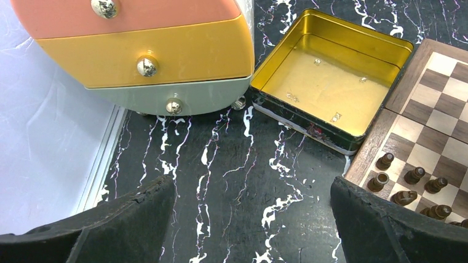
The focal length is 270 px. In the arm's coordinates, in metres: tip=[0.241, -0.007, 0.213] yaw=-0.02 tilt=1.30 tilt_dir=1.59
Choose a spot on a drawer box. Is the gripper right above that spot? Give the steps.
Drawer box: pixel (53, 18)
Spot straight below the gripper: (273, 230)
Gap right in the image ≈ -0.188 m
Gap up in the image ≈ 0.165 m
Image right, in the arm's axes = (cos(yaw), sin(yaw)) = (cos(-0.02), sin(-0.02)) = (1.000, -0.020)
Image up, in the arm's axes = (-sin(yaw), cos(yaw)) = (0.020, 1.000)
Move = gap right * image right + gap up * image up = -0.188 * (1.000, -0.020) + 0.165 * (0.020, 1.000) = (-0.185, 0.169) m
Goal = tip + move = (0.241, -0.007) + (-0.185, 0.169) = (0.056, 0.162) m
Length of the move = sqrt((-0.185)^2 + 0.169^2) = 0.251 m
Lined up (within 0.02 m)? 0.251 >= 0.02, so no
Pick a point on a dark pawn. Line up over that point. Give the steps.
Dark pawn: pixel (435, 184)
Spot straight below the gripper: (273, 230)
Gap right in the image ≈ 0.183 m
Gap up in the image ≈ 0.041 m
Image right, in the arm's axes = (cos(yaw), sin(yaw)) = (cos(-0.02), sin(-0.02)) = (1.000, -0.020)
Image up, in the arm's axes = (-sin(yaw), cos(yaw)) = (0.020, 1.000)
Move = gap right * image right + gap up * image up = 0.183 * (1.000, -0.020) + 0.041 * (0.020, 1.000) = (0.184, 0.037) m
Goal = tip + move = (0.241, -0.007) + (0.184, 0.037) = (0.425, 0.030) m
Length of the move = sqrt(0.184^2 + 0.037^2) = 0.188 m
Lined up already (within 0.02 m)? 0.188 >= 0.02, so no
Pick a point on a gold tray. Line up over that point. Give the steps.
Gold tray: pixel (328, 72)
Spot straight below the gripper: (273, 230)
Gap right in the image ≈ 0.092 m
Gap up in the image ≈ 0.235 m
Image right, in the arm's axes = (cos(yaw), sin(yaw)) = (cos(-0.02), sin(-0.02)) = (1.000, -0.020)
Image up, in the arm's axes = (-sin(yaw), cos(yaw)) = (0.020, 1.000)
Move = gap right * image right + gap up * image up = 0.092 * (1.000, -0.020) + 0.235 * (0.020, 1.000) = (0.097, 0.233) m
Goal = tip + move = (0.241, -0.007) + (0.097, 0.233) = (0.338, 0.226) m
Length of the move = sqrt(0.097^2 + 0.233^2) = 0.252 m
Lined up already (within 0.02 m)? 0.252 >= 0.02, so no
